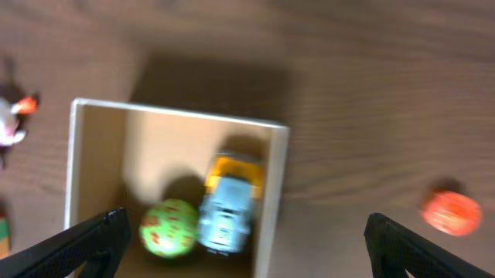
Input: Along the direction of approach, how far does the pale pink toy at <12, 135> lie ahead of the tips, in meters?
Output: Still 0.202 m.
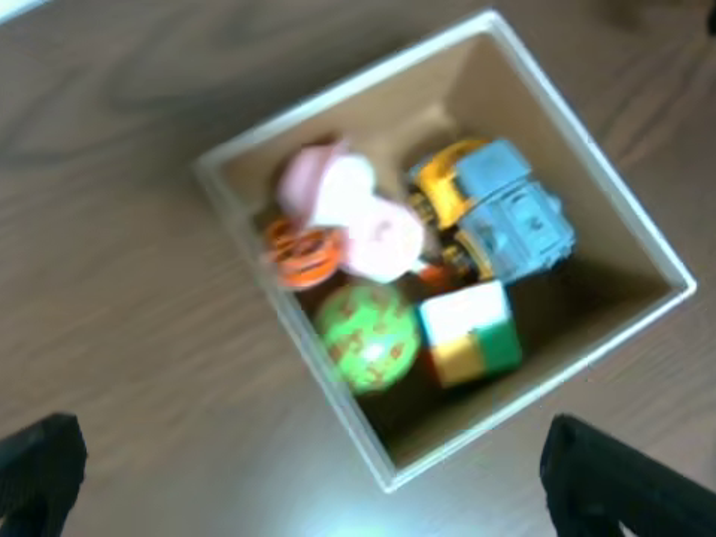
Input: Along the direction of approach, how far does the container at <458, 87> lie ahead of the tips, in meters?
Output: Still 0.281 m.
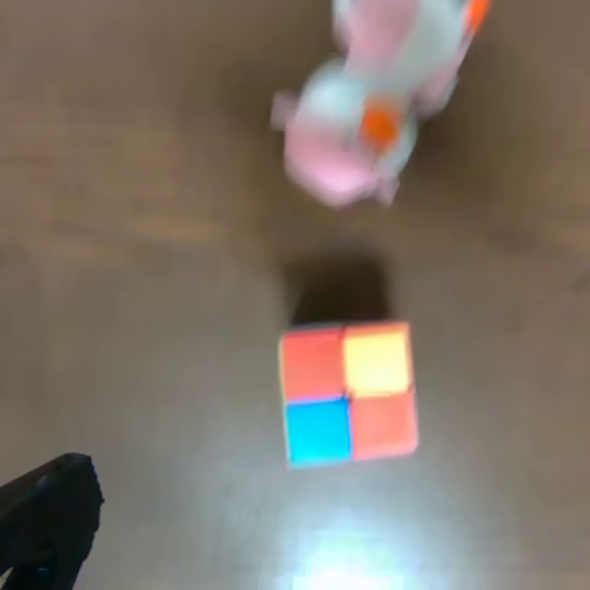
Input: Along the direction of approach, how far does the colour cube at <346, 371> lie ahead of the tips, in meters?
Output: Still 0.099 m.
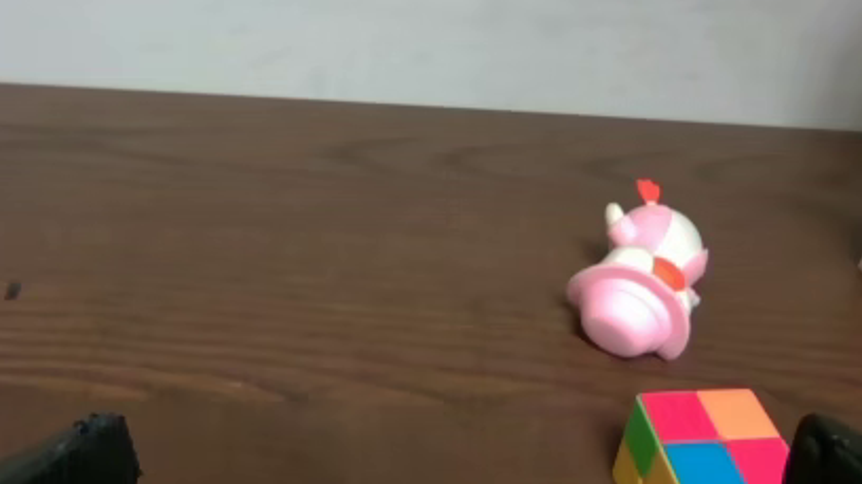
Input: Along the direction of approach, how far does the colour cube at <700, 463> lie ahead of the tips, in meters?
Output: Still 0.109 m.
